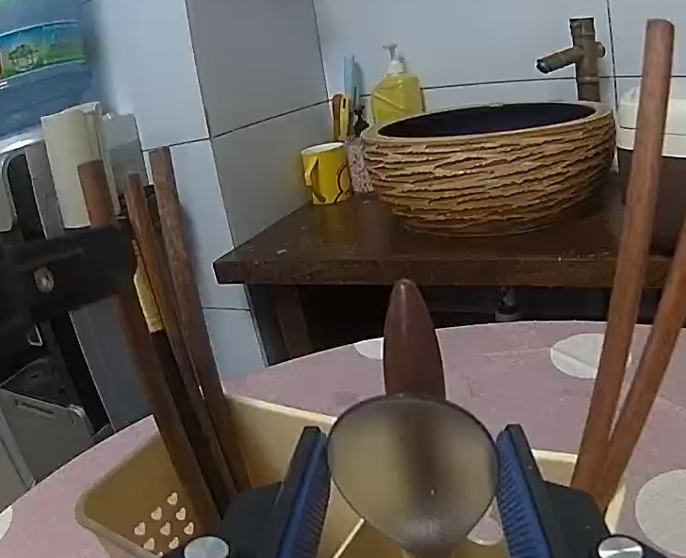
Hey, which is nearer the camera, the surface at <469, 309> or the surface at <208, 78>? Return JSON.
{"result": "surface at <208, 78>"}
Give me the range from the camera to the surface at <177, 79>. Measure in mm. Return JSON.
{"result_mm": 876}
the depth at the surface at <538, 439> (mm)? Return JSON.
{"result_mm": 368}
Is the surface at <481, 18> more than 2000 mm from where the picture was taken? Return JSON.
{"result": false}
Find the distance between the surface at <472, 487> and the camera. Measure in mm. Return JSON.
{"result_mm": 117}
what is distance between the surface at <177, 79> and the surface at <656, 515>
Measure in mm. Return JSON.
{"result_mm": 879}
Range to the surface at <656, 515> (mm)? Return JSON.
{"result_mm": 277}
